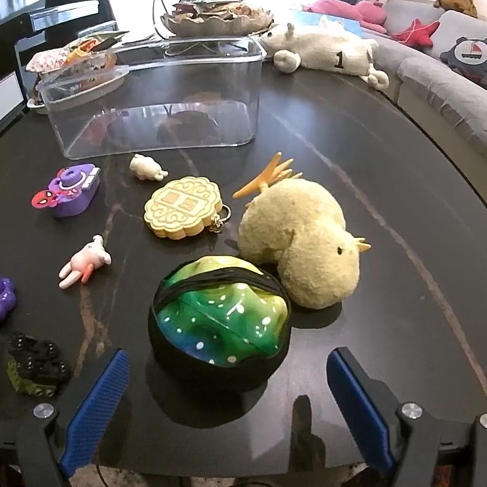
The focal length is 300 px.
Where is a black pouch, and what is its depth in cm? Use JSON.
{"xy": [220, 315], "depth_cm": 10.3}
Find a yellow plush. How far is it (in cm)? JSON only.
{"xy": [304, 243], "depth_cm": 14.7}
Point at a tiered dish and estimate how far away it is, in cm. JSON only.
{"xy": [217, 21], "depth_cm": 47.2}
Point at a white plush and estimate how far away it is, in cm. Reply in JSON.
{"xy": [326, 52], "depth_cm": 46.8}
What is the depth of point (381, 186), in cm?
24.5
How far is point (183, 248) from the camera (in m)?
0.20
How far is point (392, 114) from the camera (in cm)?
37.2
